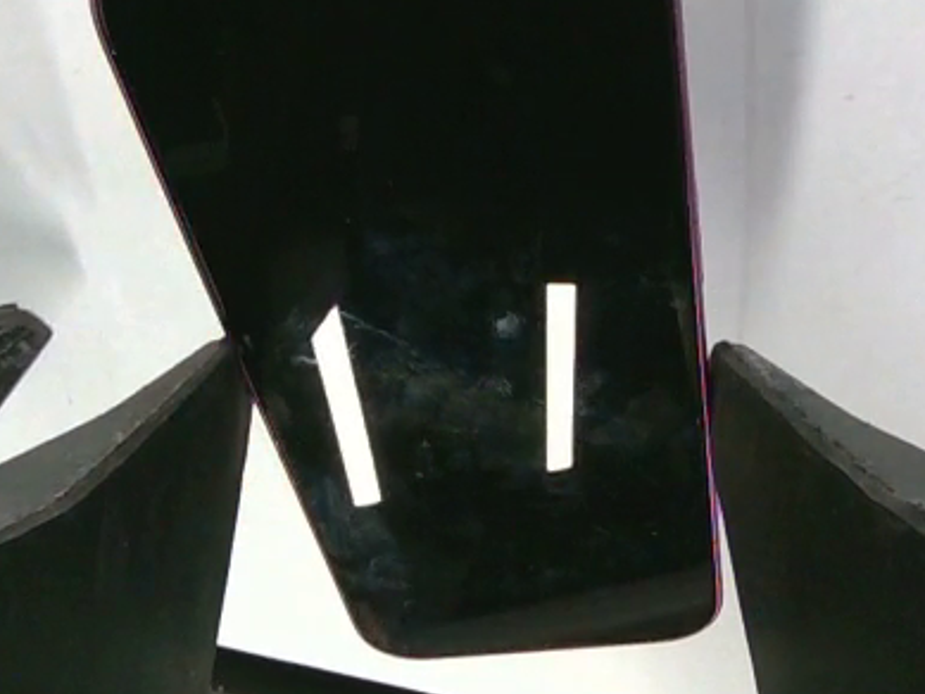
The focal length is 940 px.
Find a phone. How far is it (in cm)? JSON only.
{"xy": [431, 160], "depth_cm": 13.1}
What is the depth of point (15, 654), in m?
0.073
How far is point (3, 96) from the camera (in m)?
0.261
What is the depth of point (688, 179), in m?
0.133
